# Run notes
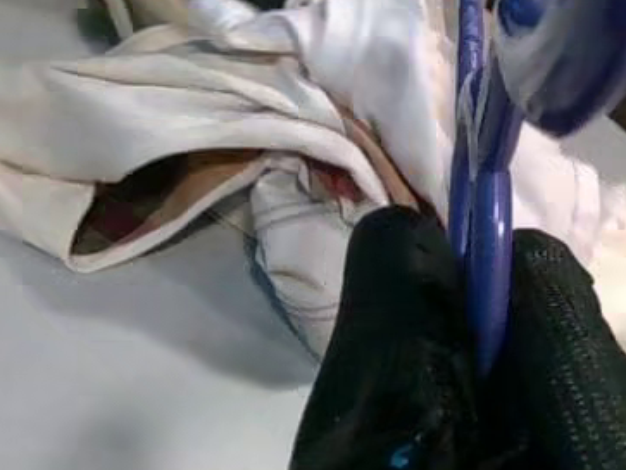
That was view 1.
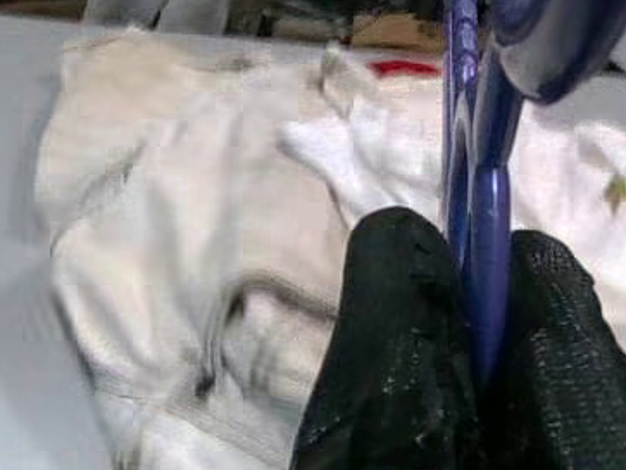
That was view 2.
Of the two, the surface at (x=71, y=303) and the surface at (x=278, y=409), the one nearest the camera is the surface at (x=278, y=409).
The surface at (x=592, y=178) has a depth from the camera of 34.7 cm.
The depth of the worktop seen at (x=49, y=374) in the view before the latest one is 27.8 cm.
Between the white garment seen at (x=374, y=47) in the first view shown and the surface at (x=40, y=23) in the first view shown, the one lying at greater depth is the surface at (x=40, y=23) in the first view shown.
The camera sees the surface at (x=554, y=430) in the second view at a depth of 5.9 cm.
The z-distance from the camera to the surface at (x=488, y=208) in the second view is 7.5 cm.
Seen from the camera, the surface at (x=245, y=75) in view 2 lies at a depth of 48.3 cm.
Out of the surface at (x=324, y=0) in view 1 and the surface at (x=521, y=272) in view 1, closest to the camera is the surface at (x=521, y=272) in view 1.
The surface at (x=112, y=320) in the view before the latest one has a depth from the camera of 30.2 cm.
